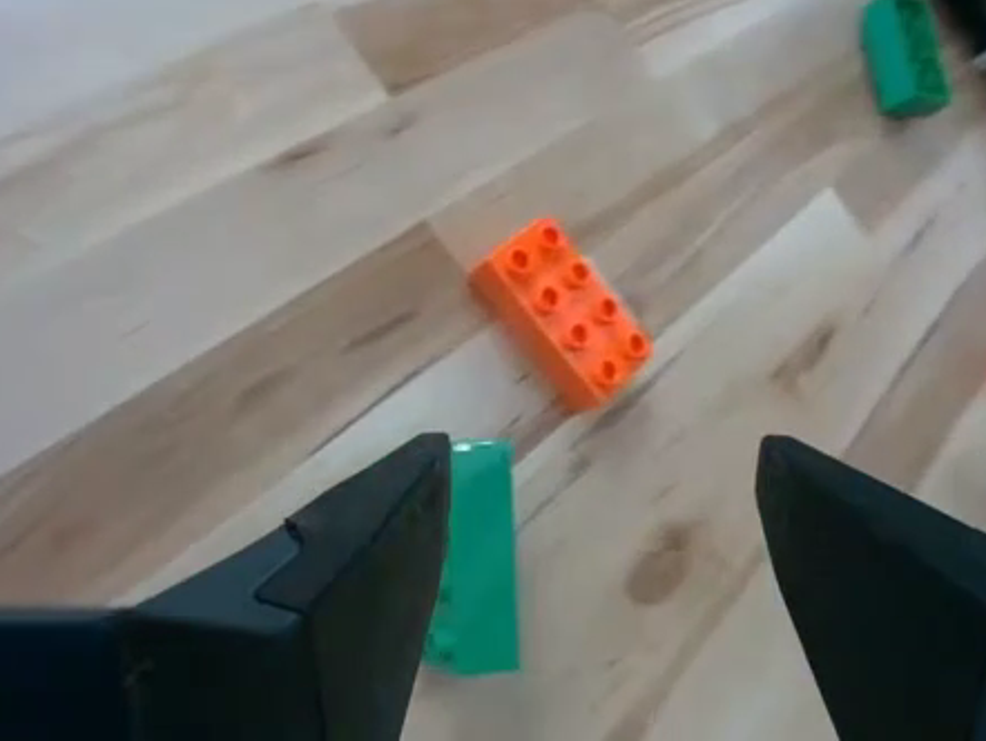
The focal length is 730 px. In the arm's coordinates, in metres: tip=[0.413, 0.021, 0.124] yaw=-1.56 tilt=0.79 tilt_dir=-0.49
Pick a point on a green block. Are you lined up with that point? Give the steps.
Green block: at (900, 34)
Where the gripper would land if lowered straight down: (398, 530)
Offset right in the image: about 0.239 m
Offset up in the image: about 0.255 m
Image right, in the arm's axes = (cos(yaw), sin(yaw)) = (cos(-1.56), sin(-1.56)) = (0.011, -1.000)
Image up, in the arm's axes = (-sin(yaw), cos(yaw)) = (1.000, 0.011)
Move = offset right * image right + offset up * image up = 0.239 * (0.011, -1.000) + 0.255 * (1.000, 0.011) = (0.258, -0.236) m
New position = tip + move = (0.413, 0.021) + (0.258, -0.236) = (0.671, -0.215) m
Length of the move = sqrt(0.258^2 + (-0.236)^2) = 0.350 m
Lined up (within 0.02 m)? 0.350 >= 0.02, so no
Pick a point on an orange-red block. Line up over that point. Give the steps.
Orange-red block: at (583, 340)
Where the gripper would land if lowered straight down: (398, 530)
Offset right in the image: about 0.054 m
Offset up in the image: about 0.063 m
Image right, in the arm's axes = (cos(yaw), sin(yaw)) = (cos(-1.56), sin(-1.56)) = (0.011, -1.000)
Image up, in the arm's axes = (-sin(yaw), cos(yaw)) = (1.000, 0.011)
Move = offset right * image right + offset up * image up = 0.054 * (0.011, -1.000) + 0.063 * (1.000, 0.011) = (0.064, -0.053) m
New position = tip + move = (0.413, 0.021) + (0.064, -0.053) = (0.477, -0.032) m
Length of the move = sqrt(0.064^2 + (-0.053)^2) = 0.083 m
Lined up before the move (within 0.02 m)? 0.083 >= 0.02, so no
